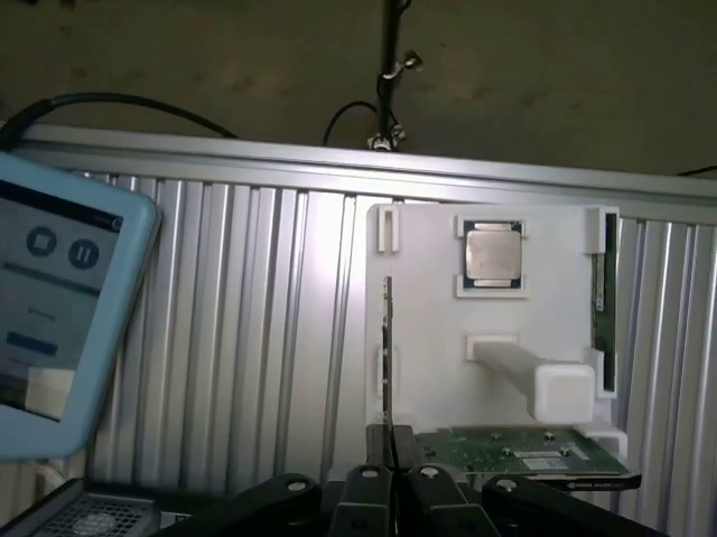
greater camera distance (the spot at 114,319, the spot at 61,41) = the spot at 61,41
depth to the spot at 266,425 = 36.5 cm
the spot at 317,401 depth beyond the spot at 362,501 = 27.2 cm
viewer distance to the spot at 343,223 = 36.5 cm
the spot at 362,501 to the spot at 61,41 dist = 163.9 cm
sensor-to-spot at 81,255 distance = 33.8 cm
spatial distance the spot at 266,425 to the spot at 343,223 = 18.0 cm
